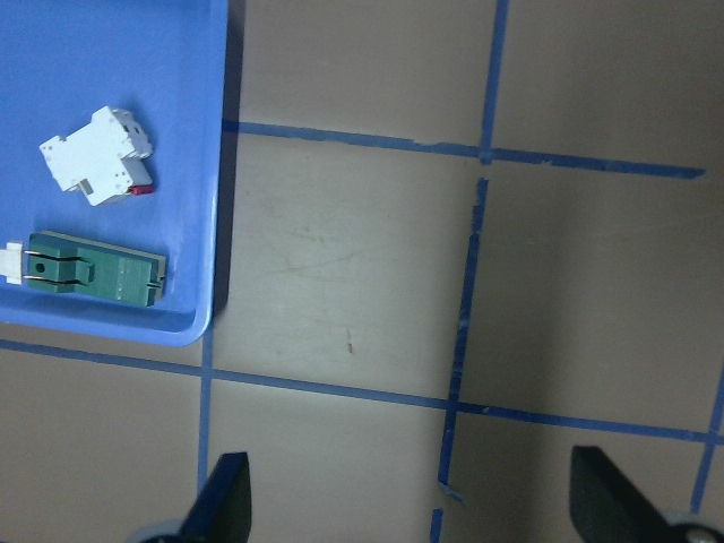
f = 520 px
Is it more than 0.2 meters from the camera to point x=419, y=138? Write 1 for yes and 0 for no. 1
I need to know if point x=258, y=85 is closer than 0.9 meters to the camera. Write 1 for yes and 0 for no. 1
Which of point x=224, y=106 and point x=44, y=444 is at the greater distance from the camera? Point x=44, y=444.
